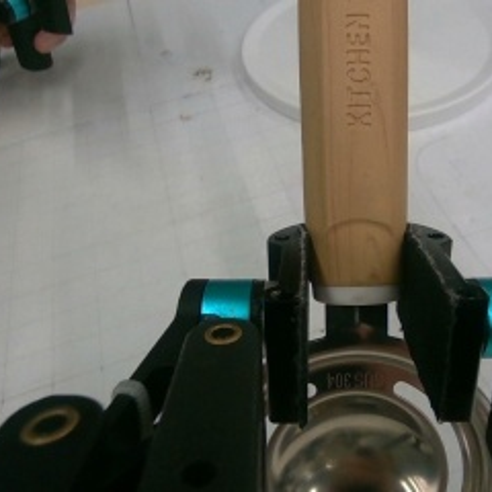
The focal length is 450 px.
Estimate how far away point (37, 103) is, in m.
0.353
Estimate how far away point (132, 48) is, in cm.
39.4
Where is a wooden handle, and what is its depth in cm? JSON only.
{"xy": [353, 29], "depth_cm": 9.2}
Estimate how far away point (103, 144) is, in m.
0.316
